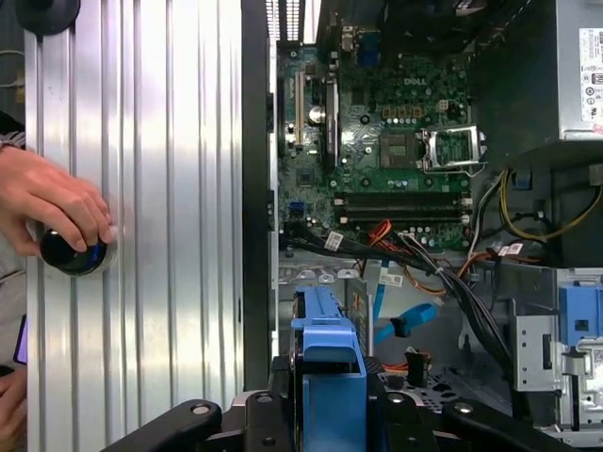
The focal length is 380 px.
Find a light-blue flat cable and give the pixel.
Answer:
(406,319)

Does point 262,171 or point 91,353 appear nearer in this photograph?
point 262,171

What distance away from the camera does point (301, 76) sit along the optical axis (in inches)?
16.99

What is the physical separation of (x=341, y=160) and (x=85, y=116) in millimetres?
320

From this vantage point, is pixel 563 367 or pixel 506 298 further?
pixel 506 298

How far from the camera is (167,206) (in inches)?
18.08

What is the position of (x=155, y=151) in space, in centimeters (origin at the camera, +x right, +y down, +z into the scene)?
(-17.6, -9.7, 45.8)

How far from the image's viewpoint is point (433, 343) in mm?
458

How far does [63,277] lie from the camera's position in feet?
1.491

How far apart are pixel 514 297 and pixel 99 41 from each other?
0.554 m

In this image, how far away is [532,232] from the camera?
1.486 ft

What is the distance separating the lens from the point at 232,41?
18.32 inches

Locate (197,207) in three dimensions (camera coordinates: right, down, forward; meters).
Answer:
(-0.125, -0.028, 0.459)

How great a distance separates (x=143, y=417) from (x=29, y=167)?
1.046 feet

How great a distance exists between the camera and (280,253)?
0.452 meters

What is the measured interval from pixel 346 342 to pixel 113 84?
46.9 centimetres

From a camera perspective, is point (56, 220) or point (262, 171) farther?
point (56, 220)

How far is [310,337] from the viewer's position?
123 millimetres
